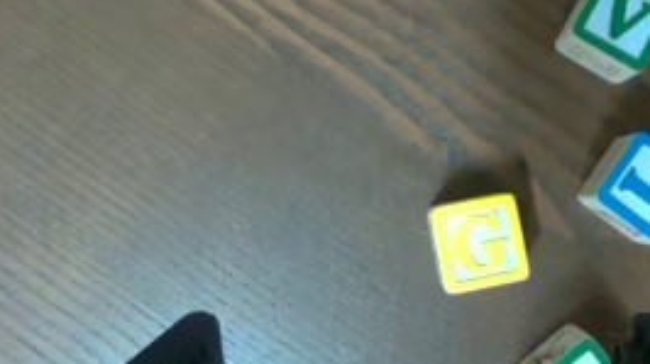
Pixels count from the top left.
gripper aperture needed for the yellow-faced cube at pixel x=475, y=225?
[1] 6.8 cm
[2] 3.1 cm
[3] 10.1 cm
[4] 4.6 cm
2

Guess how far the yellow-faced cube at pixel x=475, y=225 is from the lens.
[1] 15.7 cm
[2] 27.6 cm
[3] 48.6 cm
2

